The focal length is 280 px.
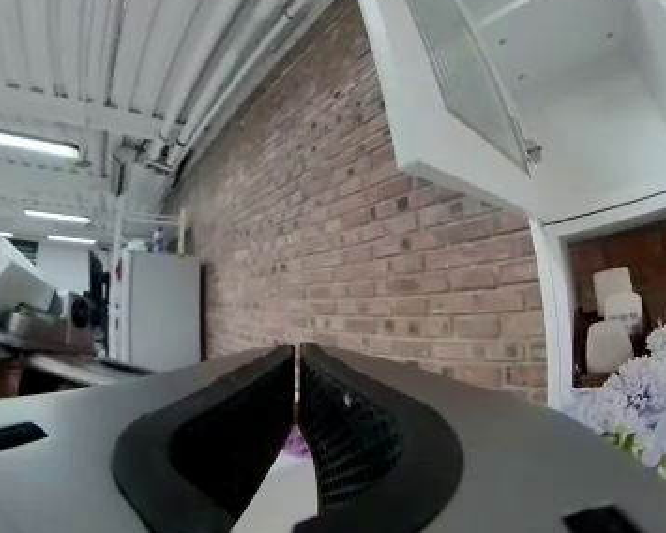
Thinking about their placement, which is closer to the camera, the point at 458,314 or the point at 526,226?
the point at 526,226

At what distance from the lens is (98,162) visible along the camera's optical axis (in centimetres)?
274.4

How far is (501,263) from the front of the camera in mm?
631

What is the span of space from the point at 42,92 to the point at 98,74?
0.786m

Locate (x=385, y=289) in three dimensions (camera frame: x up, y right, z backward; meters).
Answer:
(-0.073, 0.160, -0.879)

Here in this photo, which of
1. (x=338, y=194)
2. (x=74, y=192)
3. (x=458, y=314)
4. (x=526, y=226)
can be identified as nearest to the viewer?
(x=526, y=226)

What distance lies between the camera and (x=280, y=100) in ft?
4.404

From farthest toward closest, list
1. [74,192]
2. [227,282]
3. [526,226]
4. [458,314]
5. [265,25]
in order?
[74,192]
[227,282]
[265,25]
[458,314]
[526,226]

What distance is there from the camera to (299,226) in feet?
3.929

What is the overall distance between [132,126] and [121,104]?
0.250 metres

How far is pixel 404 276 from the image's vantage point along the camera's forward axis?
2.724 ft

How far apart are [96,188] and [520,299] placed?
465.4cm

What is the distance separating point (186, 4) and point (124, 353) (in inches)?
91.38

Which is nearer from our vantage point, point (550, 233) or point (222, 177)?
point (550, 233)

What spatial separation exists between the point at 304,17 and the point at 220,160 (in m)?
1.223

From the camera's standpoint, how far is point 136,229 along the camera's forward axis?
2.360m

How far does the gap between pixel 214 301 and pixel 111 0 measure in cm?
217.8

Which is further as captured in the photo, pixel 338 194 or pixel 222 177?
pixel 222 177

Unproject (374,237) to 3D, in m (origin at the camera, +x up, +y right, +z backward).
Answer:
(0.091, 0.133, -0.907)

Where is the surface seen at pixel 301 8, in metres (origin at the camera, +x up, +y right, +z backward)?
(1.243, -0.117, -1.022)

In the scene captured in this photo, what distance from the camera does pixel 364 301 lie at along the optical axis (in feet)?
3.078

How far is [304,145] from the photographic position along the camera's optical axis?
1.173 metres

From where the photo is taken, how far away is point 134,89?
1.779 meters
